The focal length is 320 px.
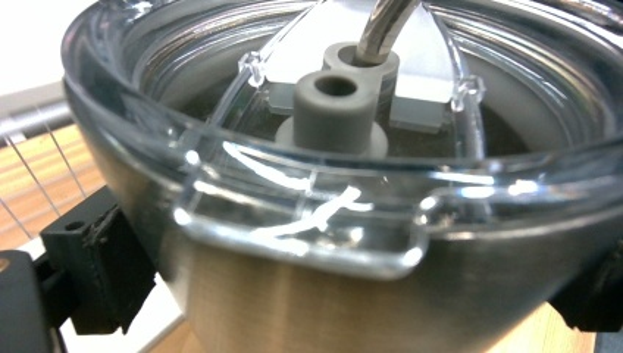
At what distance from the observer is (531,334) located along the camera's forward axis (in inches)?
10.31

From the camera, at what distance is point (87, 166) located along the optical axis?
36.7cm

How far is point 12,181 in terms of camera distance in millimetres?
338

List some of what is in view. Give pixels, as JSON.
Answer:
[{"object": "bent metal straw", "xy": [382, 24]}]

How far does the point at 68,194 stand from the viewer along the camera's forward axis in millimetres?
334

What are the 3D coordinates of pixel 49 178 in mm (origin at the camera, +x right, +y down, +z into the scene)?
(-289, 2, 348)

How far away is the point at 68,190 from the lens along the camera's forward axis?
1.110 ft

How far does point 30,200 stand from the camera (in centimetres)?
32.3

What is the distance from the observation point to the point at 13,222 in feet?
0.985

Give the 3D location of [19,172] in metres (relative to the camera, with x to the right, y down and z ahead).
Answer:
(-0.322, -0.004, 0.349)

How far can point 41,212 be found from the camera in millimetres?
314
